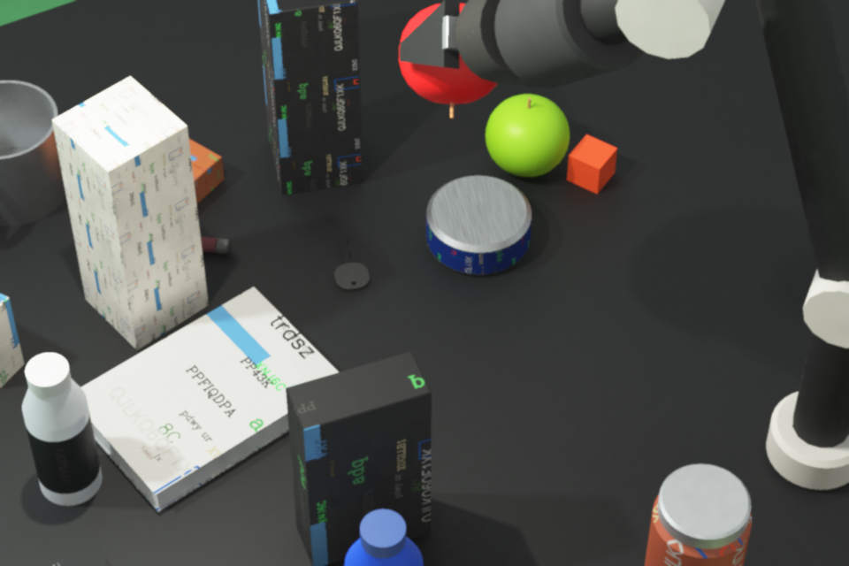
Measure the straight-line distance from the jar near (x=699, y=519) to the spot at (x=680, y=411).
0.7ft
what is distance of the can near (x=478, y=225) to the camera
5.5ft
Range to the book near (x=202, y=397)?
5.1ft
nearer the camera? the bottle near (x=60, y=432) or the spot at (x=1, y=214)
the bottle near (x=60, y=432)
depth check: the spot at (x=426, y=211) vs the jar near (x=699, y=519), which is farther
the spot at (x=426, y=211)
